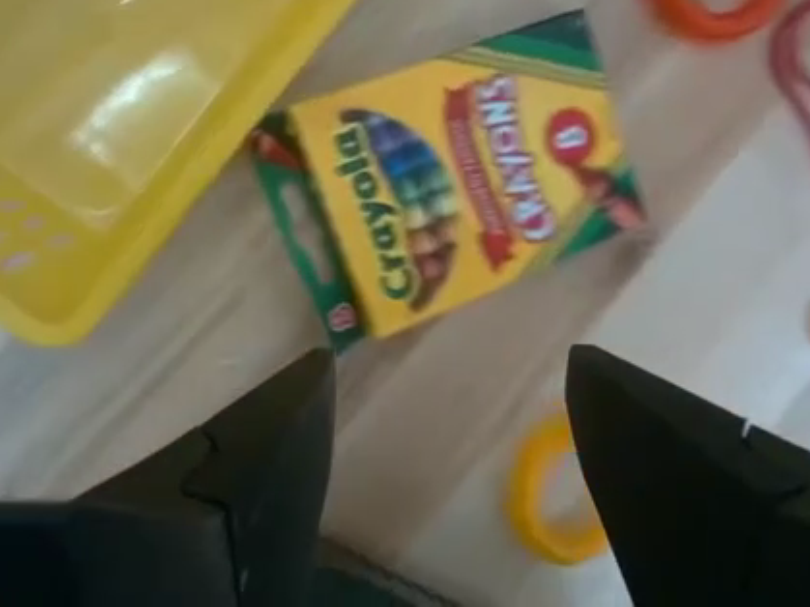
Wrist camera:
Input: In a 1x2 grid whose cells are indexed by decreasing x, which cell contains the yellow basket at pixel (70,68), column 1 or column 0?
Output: column 1
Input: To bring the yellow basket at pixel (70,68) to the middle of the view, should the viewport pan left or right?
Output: left
